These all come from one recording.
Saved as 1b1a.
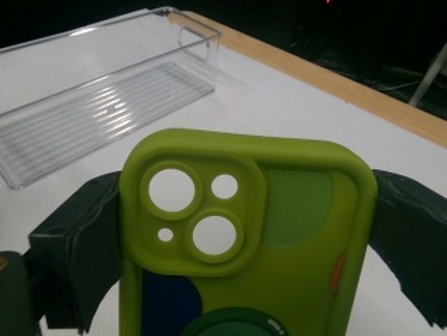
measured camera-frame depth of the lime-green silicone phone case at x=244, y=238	8.6 cm.
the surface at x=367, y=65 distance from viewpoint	158.4 cm.
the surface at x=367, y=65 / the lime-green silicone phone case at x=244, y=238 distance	175.6 cm.
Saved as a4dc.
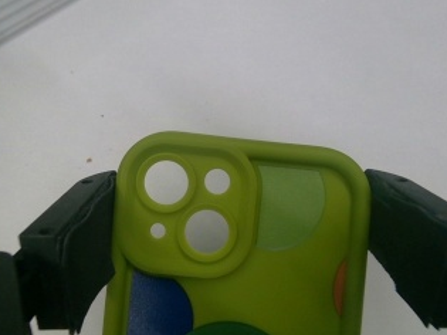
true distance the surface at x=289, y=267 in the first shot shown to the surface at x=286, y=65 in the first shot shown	45.8 cm.
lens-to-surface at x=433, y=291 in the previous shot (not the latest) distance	6.9 cm.
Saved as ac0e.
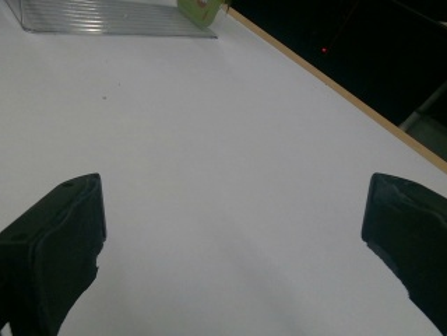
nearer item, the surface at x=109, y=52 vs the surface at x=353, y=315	The surface at x=353, y=315.
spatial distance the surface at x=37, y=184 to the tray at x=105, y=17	25.4 cm.
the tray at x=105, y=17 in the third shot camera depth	34.3 cm.
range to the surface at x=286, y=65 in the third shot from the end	49.6 cm.
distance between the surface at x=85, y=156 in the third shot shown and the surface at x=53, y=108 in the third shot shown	5.3 cm.
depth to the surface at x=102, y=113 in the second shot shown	17.2 cm.
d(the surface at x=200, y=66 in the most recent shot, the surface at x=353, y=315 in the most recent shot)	28.4 cm.
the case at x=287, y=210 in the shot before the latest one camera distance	8.9 cm.
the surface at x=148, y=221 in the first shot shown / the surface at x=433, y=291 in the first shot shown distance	7.1 cm.
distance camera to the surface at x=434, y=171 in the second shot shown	16.6 cm.
